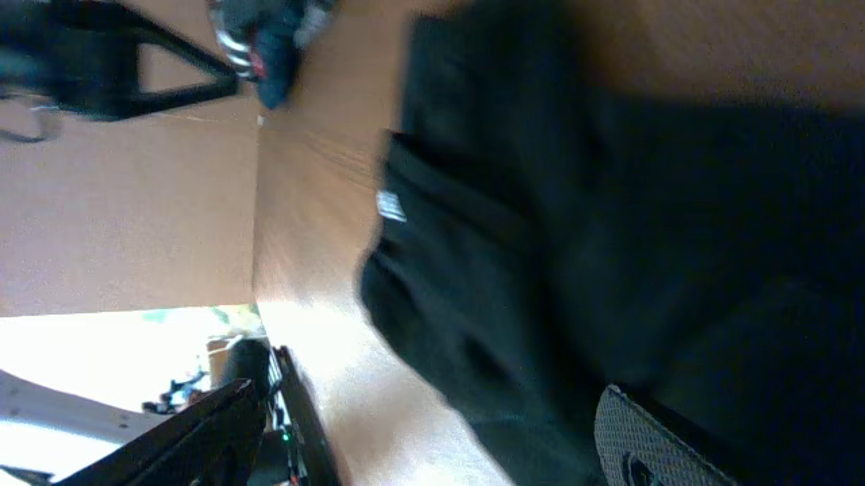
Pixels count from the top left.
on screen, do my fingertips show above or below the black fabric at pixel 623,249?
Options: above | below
below
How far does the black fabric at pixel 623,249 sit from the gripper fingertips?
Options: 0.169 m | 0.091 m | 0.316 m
0.091 m
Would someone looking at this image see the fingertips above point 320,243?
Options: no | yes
no
